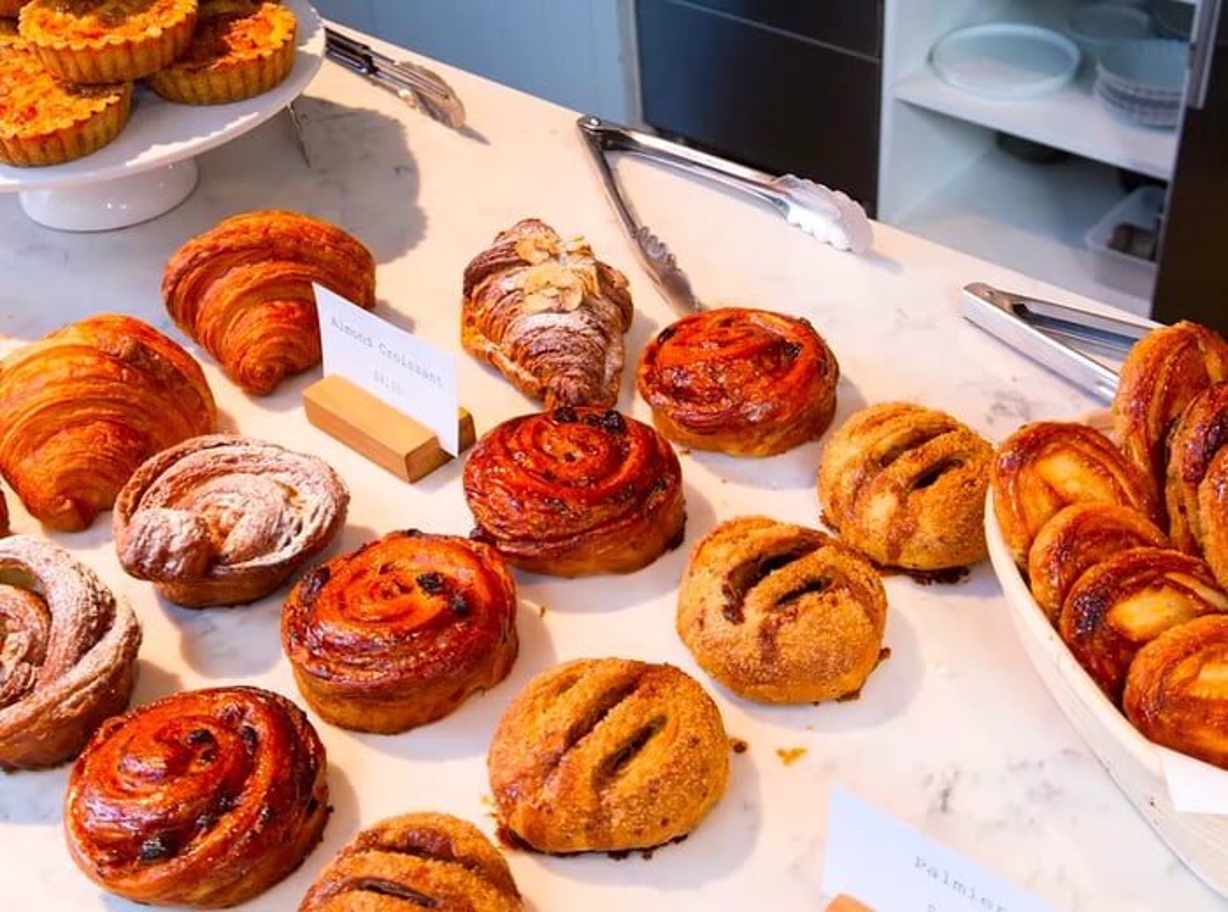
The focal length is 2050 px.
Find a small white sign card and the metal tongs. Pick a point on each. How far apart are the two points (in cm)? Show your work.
Small white sign card: pixel (390, 365), depth ~ 98.5 cm
Metal tongs: pixel (734, 176), depth ~ 115.3 cm
Offset in the image plane ~ 20.9 cm
Depth offset = 115.3 - 98.5 = 16.8 cm
Distance = sqrt(offset in the image plane**2 + depth offset**2) = sqrt(20.9**2 + 16.8**2) = 26.8 cm
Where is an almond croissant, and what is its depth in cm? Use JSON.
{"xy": [264, 292], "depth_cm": 103.0}
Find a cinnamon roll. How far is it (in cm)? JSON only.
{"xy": [197, 798], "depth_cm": 80.8}
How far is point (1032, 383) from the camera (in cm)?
100.2
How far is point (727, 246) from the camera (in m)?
1.12
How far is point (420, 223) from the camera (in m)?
1.16
